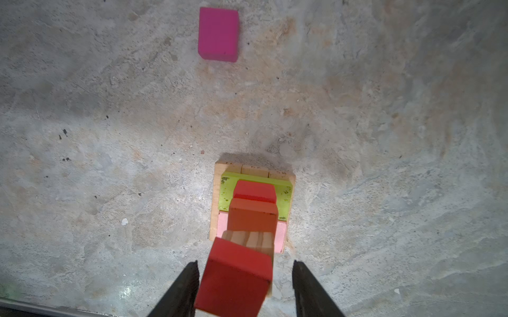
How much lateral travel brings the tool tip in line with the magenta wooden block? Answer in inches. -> 0.7 inches to the left
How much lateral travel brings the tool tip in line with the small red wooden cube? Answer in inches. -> 0.1 inches to the left
